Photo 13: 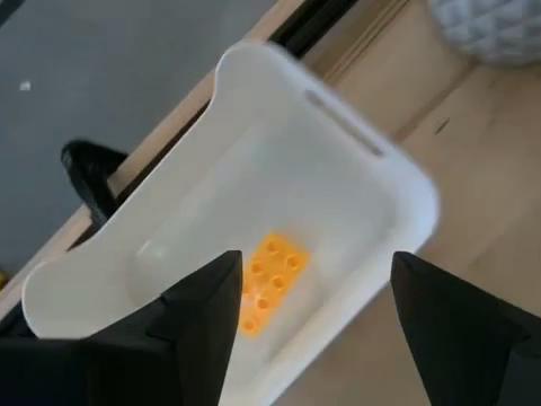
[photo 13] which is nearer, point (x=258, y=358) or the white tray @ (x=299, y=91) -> It looks like the white tray @ (x=299, y=91) is nearer.
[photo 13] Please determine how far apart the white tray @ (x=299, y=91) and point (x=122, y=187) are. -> About 15.6 cm.
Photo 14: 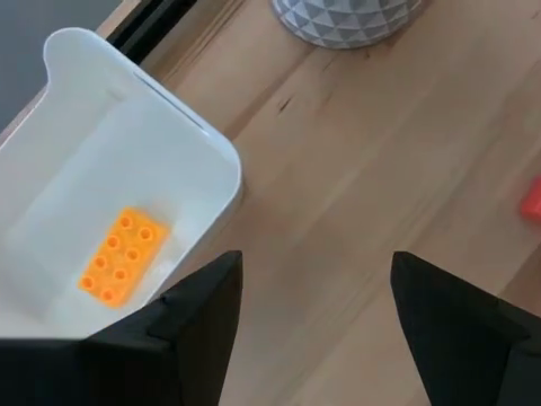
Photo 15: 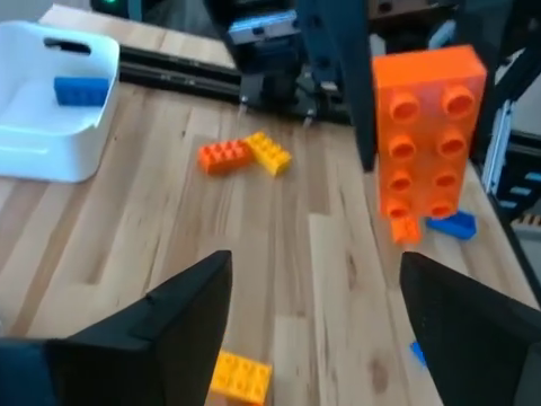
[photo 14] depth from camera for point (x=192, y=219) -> About 27.4 cm.
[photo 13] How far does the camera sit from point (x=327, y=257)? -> Roughly 24.8 cm from the viewpoint.
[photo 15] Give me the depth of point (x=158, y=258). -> 39.7 cm.
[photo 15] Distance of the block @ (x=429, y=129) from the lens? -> Its depth is about 13.0 cm.
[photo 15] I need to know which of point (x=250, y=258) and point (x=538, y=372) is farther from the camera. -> That's point (x=250, y=258).
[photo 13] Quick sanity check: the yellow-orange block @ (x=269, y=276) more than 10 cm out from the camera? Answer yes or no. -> yes
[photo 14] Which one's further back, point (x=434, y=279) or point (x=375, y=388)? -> I think point (x=375, y=388).
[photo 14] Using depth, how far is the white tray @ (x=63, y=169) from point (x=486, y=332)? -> Just about 29.7 cm.
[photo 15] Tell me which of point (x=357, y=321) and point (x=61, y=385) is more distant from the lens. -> The more distant is point (x=357, y=321).
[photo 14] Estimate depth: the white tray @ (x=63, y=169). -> Maybe 28.2 cm.
